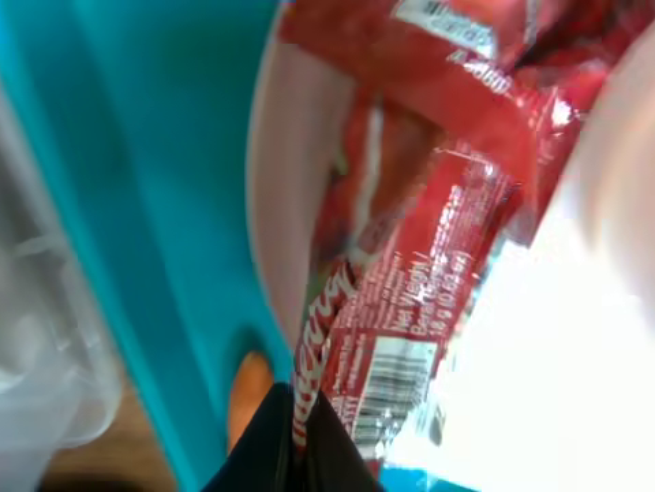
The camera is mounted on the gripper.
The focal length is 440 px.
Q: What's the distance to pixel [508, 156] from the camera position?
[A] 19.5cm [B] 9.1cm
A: B
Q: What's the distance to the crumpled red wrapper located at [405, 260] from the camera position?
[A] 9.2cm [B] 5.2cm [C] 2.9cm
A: A
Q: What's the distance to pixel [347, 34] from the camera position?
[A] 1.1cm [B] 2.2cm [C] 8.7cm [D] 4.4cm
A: C
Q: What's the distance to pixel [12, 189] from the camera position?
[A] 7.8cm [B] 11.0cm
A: B
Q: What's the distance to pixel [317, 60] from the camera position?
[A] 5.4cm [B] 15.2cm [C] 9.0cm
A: C
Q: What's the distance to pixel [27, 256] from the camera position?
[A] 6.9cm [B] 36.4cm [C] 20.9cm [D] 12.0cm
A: D
